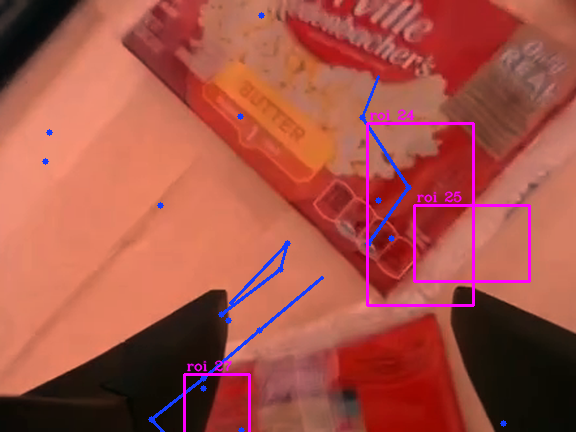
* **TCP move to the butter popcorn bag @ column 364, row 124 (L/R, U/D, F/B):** 1.3 cm to the right, 4.2 cm up, 6.6 cm forward.
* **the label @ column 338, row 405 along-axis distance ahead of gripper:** 2.3 cm.
